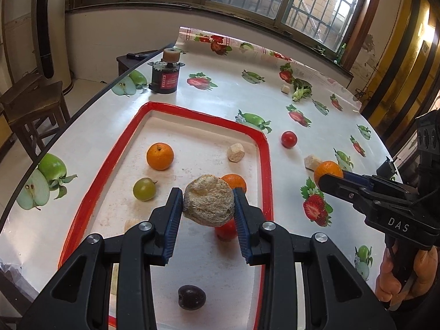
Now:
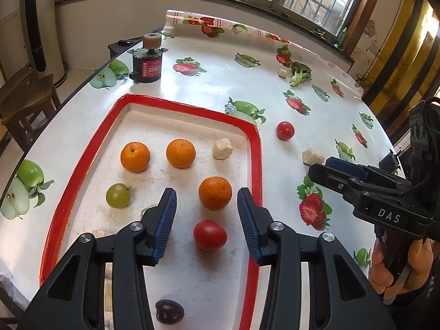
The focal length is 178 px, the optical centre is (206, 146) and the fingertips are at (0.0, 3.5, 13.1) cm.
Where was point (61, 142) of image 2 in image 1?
[85, 141]
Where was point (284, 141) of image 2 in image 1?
[288, 149]
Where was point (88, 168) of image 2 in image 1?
[115, 164]
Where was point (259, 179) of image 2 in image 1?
[268, 180]
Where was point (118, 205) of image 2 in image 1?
[145, 197]
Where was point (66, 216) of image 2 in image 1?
[92, 206]
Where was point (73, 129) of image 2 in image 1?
[96, 130]
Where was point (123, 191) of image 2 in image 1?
[150, 184]
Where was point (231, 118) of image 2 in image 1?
[242, 127]
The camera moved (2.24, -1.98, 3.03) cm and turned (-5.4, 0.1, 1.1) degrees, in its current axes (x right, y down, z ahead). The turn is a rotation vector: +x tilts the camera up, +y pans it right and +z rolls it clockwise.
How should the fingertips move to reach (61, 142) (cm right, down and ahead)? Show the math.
Match in image 1: (85, 141)
Lens distortion: too large to triangulate
Depth ≈ 19.0 cm
Right of the camera ≈ -20.4 cm
Down from the camera ≈ -0.6 cm
From the fingertips = (right, down, depth) - fingertips = (-20.4, -0.6, 19.0) - (0.0, 3.5, 13.1) = (-20.4, -4.1, 5.9) cm
Between the fingers? no
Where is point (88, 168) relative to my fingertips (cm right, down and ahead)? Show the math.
Match in image 1: (115, 164)
Lens distortion: too large to triangulate
Depth ≈ 17.5 cm
Right of the camera ≈ -13.9 cm
Down from the camera ≈ 2.5 cm
From the fingertips = (right, down, depth) - fingertips = (-13.9, 2.5, 17.5) - (0.0, 3.5, 13.1) = (-13.9, -1.0, 4.4) cm
Between the fingers? no
